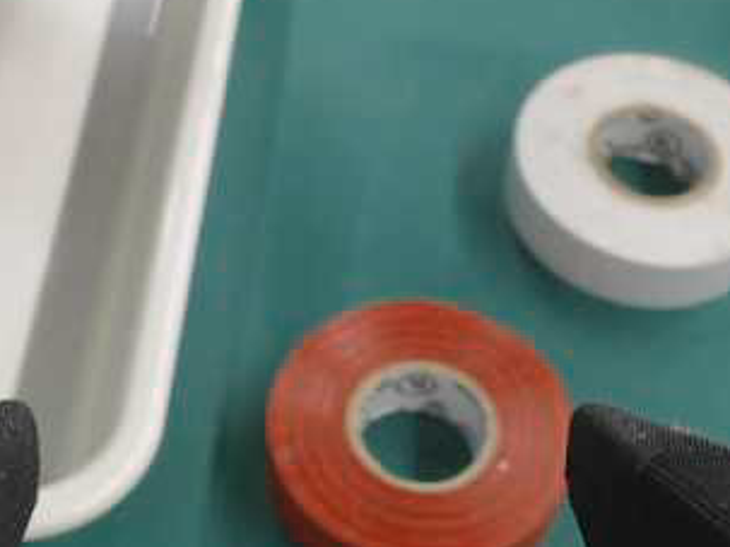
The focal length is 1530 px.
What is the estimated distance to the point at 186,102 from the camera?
1.262 feet

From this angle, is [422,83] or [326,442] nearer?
[326,442]

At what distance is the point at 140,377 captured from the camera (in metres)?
0.333

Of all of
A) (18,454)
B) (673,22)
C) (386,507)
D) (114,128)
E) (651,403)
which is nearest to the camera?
(18,454)

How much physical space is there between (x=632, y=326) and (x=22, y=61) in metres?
0.187

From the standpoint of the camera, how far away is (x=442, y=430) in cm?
38.1

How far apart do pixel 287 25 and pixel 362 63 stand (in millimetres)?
26

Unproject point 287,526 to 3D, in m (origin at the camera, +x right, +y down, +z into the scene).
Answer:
(-0.018, 0.060, 0.358)

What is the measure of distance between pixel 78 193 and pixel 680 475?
301 millimetres

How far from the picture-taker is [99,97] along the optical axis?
435mm

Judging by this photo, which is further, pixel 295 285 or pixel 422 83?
pixel 422 83

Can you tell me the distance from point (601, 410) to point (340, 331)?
0.221 meters

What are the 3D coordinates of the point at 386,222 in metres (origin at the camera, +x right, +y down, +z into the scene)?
(0.006, -0.014, 0.422)

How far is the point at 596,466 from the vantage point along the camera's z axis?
0.154 m

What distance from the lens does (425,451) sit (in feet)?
1.238

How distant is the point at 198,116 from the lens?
1.255 ft

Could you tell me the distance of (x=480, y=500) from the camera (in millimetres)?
351

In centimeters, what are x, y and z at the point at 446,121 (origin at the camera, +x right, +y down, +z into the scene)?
(2.3, -4.4, 44.8)

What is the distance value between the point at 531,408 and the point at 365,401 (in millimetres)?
40

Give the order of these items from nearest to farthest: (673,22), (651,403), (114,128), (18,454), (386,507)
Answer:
(18,454) < (386,507) < (651,403) < (114,128) < (673,22)

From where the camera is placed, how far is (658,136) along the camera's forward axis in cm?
43.7

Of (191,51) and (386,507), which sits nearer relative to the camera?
(386,507)

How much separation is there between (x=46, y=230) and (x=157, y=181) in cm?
4.3
